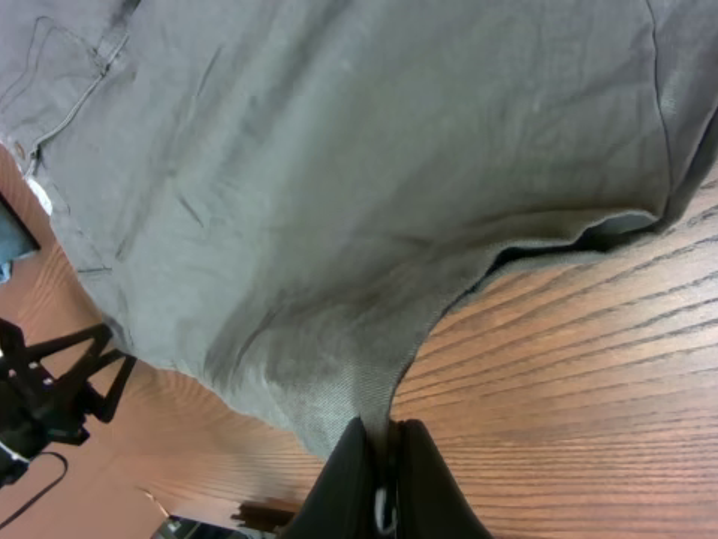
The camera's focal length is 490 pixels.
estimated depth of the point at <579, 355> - 20.4 cm
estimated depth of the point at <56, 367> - 48.4 cm
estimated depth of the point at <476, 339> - 23.5 cm
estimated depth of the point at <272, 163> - 25.2 cm
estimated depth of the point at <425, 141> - 19.7 cm
